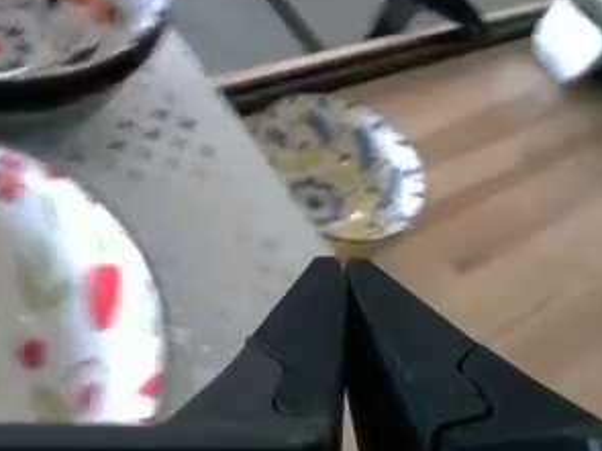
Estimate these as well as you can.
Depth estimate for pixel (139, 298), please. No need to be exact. Close to 15cm.
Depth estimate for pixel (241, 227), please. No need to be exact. Close to 25cm.
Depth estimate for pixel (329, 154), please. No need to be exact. Close to 48cm.
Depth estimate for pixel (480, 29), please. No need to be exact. Close to 63cm.
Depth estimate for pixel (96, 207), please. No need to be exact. Close to 16cm.
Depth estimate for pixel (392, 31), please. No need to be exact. Close to 64cm.
